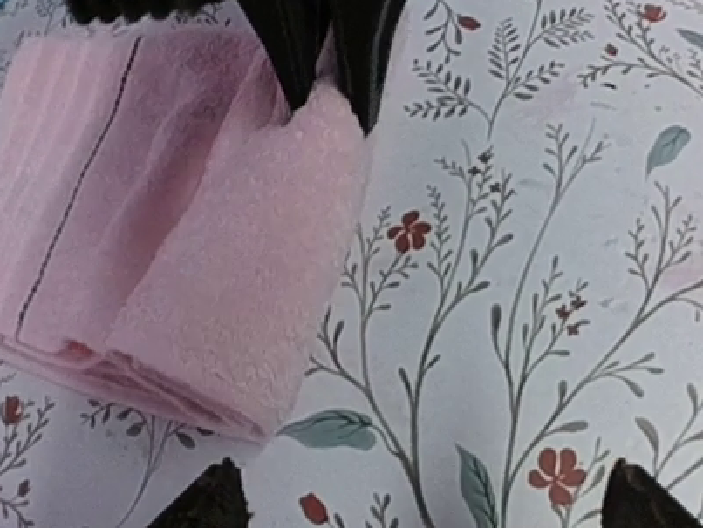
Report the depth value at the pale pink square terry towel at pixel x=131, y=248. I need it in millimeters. 209 millimeters.
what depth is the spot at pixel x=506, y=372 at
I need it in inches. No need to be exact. 6 inches.
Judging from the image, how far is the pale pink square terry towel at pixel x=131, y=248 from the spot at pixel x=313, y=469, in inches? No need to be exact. 4 inches.
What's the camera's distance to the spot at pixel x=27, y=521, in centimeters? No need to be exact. 17 centimeters.
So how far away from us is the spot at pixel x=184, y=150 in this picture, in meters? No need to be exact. 0.22 meters.
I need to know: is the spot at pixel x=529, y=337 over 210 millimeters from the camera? No.
